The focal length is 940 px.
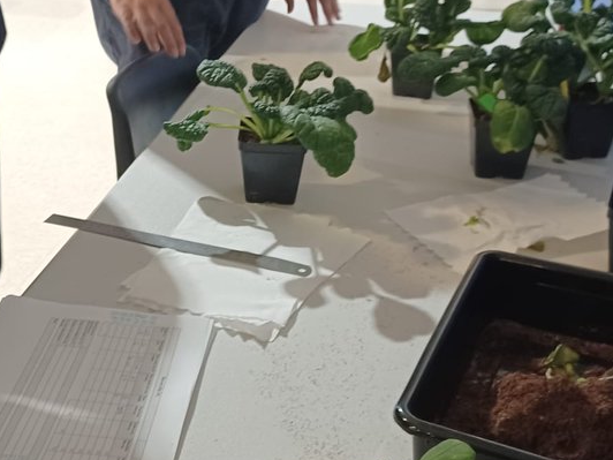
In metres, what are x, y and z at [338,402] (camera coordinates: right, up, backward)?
(0.03, -0.15, -0.84)

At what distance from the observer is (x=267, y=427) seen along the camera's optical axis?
2.66ft

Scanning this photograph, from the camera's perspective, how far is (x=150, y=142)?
1.45 metres

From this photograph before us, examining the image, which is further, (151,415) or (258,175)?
(258,175)

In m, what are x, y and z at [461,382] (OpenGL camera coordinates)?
(0.14, -0.13, -0.85)

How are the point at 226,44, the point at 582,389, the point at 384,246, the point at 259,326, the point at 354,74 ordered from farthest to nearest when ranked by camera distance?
1. the point at 226,44
2. the point at 354,74
3. the point at 384,246
4. the point at 259,326
5. the point at 582,389

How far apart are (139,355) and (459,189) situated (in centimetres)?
54

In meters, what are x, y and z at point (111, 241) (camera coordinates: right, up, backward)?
(-0.23, -0.01, -1.07)

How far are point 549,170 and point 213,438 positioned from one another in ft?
2.33

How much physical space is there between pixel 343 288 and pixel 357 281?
0.07 ft

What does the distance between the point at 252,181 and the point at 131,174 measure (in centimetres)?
17

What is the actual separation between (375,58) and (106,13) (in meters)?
0.55

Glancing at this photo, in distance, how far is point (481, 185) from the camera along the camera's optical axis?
126cm

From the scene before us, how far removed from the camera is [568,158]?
1.35 m

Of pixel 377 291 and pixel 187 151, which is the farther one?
pixel 187 151

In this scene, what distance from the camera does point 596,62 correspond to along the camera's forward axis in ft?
4.27

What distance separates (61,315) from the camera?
3.05ft

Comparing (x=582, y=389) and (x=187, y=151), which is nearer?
(x=582, y=389)

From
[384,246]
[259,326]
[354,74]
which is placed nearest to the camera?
[259,326]

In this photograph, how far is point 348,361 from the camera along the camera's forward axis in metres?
0.90

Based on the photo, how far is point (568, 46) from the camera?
1218 millimetres

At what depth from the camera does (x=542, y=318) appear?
3.09 feet

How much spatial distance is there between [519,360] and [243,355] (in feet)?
0.84
